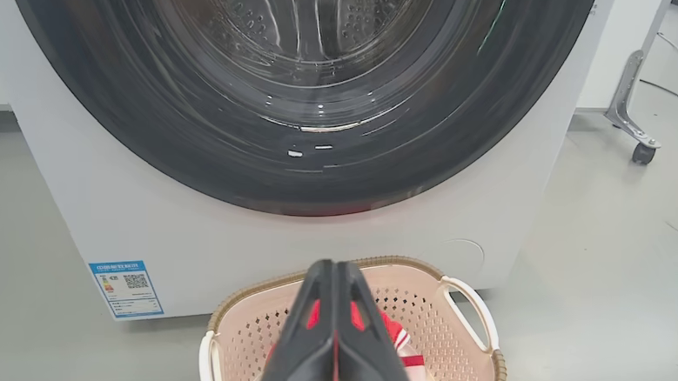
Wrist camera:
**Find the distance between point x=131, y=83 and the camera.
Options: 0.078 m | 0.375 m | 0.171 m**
0.375 m

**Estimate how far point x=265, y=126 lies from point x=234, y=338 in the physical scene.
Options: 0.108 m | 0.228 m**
0.228 m

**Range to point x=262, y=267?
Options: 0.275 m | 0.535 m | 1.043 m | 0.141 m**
0.535 m

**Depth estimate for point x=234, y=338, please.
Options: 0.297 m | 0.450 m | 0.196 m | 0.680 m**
0.450 m

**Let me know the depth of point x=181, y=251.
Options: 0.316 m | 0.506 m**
0.506 m

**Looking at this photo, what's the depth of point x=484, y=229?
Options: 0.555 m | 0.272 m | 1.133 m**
0.555 m

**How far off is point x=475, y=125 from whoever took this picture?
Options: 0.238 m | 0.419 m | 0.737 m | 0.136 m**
0.419 m

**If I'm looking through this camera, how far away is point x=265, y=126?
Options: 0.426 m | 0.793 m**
0.426 m

